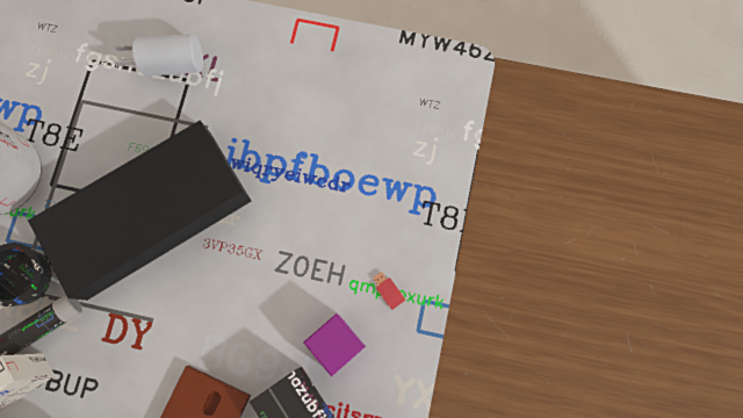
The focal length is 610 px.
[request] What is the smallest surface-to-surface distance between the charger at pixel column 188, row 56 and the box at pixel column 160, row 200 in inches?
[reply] 1.9
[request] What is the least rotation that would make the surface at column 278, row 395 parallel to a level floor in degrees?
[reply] 0
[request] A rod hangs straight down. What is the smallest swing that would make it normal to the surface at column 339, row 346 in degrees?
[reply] 0
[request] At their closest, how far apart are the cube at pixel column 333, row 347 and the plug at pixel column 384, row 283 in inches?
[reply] 1.2
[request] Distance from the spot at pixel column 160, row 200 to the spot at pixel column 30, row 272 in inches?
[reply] 4.6
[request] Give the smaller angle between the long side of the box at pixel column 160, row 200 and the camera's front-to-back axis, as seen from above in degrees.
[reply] 61
